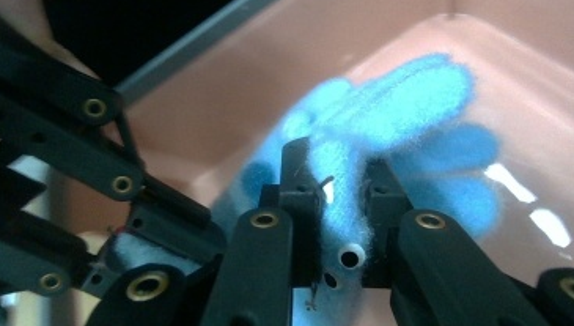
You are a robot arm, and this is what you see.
Please estimate how far pixel x=211, y=27 lies from pixel x=478, y=249. Answer in inches.
7 inches.

What is the distance between the camera and pixel x=298, y=216? Answer in inches.
3 inches.

Which one is closer to the lens, pixel x=211, y=27 or pixel x=478, y=249, in this image?
Pixel x=478, y=249.

Depth of pixel x=560, y=101 from the viewer? Answer in inches.
7 inches.

